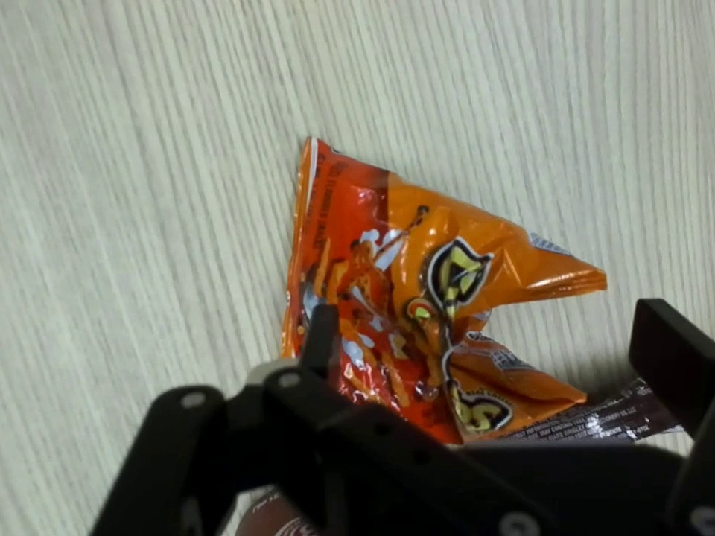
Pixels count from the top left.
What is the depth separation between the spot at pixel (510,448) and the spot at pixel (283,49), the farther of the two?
4.8 in

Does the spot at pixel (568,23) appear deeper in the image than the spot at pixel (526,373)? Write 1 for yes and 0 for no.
1

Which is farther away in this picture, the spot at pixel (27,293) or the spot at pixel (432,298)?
The spot at pixel (27,293)

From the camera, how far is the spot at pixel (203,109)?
8.5 in

